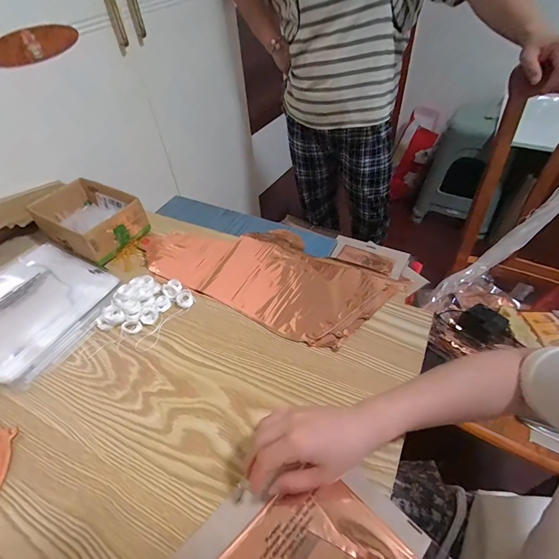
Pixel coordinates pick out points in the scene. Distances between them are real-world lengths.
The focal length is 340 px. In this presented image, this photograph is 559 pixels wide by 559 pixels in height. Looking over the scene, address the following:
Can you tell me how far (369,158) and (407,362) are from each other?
821 mm

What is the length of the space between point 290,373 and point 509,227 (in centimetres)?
179.5

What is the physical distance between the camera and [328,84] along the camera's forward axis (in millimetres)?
949

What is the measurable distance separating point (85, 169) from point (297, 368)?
0.939m

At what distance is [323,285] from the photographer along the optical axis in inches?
21.18

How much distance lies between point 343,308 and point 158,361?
0.276 metres

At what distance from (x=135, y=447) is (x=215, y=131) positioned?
4.221 feet

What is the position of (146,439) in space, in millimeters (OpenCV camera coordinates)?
(-156, 188, 395)

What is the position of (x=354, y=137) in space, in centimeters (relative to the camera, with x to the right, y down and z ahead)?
(22.6, -42.8, 101.5)

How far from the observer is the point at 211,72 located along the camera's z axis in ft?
4.109

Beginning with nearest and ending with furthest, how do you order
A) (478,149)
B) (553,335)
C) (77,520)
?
(77,520) → (553,335) → (478,149)

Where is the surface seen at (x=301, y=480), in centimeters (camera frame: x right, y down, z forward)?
(2.0, 18.0, 30.1)

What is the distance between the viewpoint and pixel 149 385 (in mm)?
442

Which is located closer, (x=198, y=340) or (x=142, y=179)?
(x=198, y=340)

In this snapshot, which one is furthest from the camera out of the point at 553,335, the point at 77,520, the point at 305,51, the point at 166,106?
the point at 166,106

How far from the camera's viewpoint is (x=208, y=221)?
0.714m

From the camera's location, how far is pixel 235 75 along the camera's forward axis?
1.239m

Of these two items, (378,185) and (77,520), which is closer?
(77,520)

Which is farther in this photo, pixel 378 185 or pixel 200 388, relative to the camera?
pixel 378 185

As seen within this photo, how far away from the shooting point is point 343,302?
20.04 inches

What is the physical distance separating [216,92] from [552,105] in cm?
121.7

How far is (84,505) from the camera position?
1.160 ft
